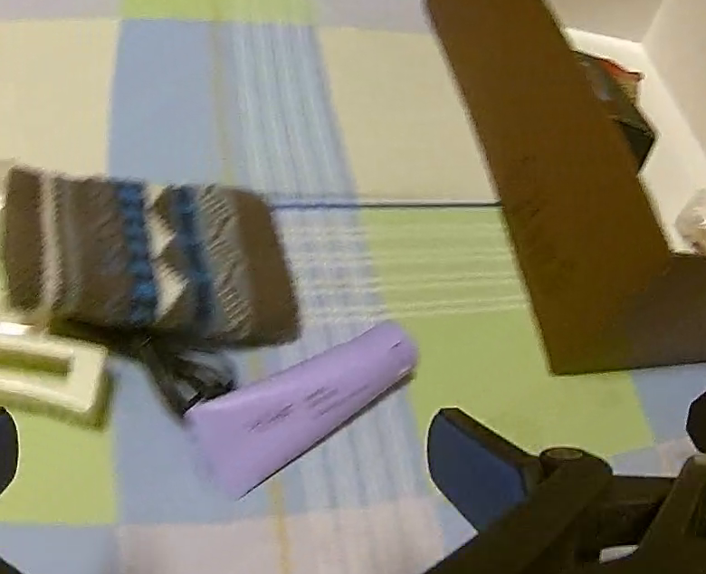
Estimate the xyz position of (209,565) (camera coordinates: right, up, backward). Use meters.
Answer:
(-0.056, -0.117, -0.261)

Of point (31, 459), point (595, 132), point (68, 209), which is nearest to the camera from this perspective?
point (31, 459)

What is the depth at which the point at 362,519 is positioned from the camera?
29.2cm

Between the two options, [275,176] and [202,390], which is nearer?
[202,390]

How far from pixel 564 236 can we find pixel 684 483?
28.0cm

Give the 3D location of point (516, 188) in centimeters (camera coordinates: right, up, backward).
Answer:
(10.1, 5.8, -40.2)

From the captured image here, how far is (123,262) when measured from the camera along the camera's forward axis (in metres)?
0.279

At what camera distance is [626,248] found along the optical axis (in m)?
0.300

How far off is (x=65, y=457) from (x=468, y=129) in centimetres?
33.4

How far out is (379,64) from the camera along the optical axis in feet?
1.546

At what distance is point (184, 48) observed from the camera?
42.9 centimetres

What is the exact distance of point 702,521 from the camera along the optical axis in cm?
8.5

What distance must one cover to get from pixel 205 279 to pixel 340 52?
24.0 cm

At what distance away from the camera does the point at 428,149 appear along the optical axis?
0.434 m

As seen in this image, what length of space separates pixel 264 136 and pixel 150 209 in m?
0.112

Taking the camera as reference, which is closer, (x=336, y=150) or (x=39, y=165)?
(x=39, y=165)

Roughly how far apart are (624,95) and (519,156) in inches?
4.10

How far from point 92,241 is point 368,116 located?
22.2 cm

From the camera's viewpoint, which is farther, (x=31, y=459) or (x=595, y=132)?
(x=595, y=132)

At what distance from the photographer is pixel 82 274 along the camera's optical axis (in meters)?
0.264

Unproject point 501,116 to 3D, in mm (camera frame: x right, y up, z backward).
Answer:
(97, 106, -415)

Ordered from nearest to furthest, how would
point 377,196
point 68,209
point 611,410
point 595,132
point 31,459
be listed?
1. point 31,459
2. point 68,209
3. point 595,132
4. point 611,410
5. point 377,196

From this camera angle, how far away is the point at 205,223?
12.93 inches
